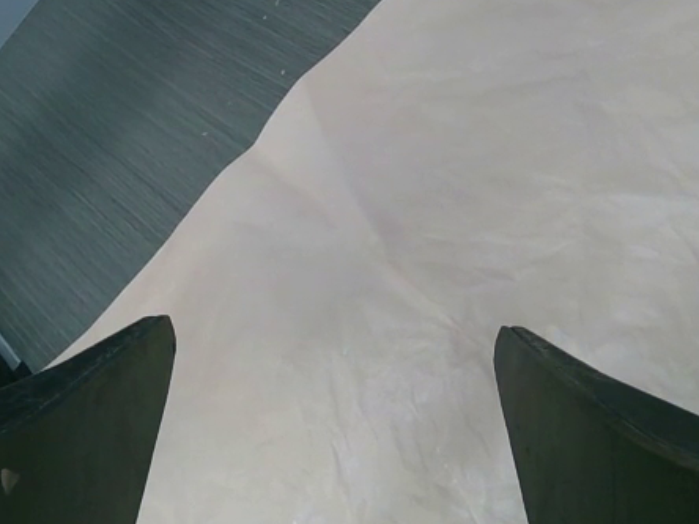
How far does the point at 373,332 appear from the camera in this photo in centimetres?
36.0

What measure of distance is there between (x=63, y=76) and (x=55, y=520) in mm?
522

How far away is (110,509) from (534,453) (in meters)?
0.08

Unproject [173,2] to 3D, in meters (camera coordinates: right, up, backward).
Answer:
(-0.145, 0.215, -0.507)

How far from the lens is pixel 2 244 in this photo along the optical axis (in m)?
0.49

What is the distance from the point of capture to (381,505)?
1.083ft

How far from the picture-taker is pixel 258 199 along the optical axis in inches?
16.37

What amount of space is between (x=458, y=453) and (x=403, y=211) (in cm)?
14.4

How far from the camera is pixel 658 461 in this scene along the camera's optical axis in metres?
0.07

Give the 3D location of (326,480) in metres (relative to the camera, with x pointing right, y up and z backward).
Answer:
(-0.013, -0.122, -0.343)

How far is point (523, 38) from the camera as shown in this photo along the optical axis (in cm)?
38.6

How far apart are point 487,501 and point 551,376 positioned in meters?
0.23

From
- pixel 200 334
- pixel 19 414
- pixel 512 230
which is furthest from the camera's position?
pixel 200 334

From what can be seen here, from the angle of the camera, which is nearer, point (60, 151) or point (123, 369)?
point (123, 369)

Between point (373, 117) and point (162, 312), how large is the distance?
0.19 m

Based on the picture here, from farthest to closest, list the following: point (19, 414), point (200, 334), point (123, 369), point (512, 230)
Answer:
point (200, 334)
point (512, 230)
point (123, 369)
point (19, 414)

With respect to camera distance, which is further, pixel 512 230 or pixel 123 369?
pixel 512 230

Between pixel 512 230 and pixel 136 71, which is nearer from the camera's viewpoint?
pixel 512 230

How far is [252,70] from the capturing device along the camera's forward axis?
45.6 centimetres

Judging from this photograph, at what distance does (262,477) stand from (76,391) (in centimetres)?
28.0

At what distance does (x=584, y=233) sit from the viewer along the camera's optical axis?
337 mm

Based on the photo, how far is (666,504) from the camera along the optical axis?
73 mm

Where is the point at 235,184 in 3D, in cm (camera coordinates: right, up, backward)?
(-7.9, 5.3, -42.6)
